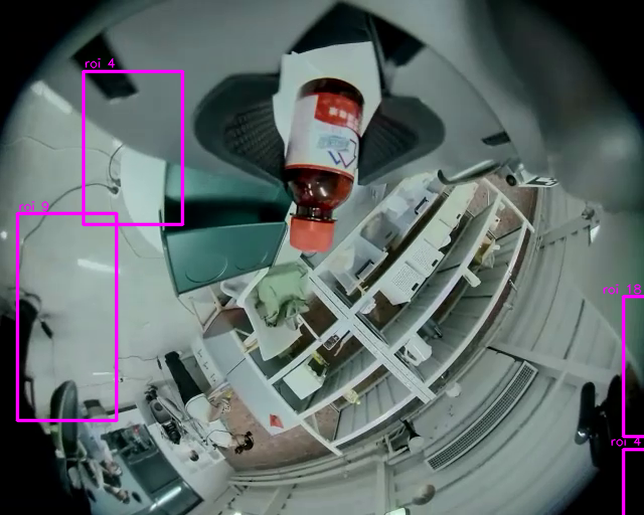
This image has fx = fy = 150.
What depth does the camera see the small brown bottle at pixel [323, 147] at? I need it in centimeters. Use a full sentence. Seen from the camera, the small brown bottle at pixel [323, 147] lies at a depth of 7.8 centimeters.
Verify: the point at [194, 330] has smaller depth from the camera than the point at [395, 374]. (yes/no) No
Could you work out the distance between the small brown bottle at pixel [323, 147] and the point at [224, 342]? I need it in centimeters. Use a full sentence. The segment joining the small brown bottle at pixel [323, 147] and the point at [224, 342] has a length of 190.4 centimeters.
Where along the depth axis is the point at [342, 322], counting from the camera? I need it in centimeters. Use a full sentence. In camera coordinates, the point at [342, 322] has a depth of 108.9 centimeters.
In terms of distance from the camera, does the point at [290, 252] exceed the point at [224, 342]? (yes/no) No
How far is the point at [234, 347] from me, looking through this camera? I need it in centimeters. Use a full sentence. The point at [234, 347] appears at a camera distance of 130.0 centimeters.
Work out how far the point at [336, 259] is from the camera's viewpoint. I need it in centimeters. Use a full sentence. The camera sees the point at [336, 259] at a depth of 121.0 centimeters.
